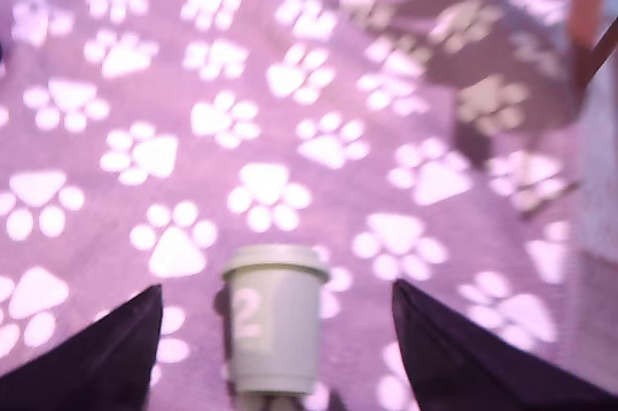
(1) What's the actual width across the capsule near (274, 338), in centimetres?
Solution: Maybe 2.4 cm.
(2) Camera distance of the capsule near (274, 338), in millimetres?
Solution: Depth: 133 mm.
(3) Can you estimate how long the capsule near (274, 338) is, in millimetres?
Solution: My estimate is 37 mm.
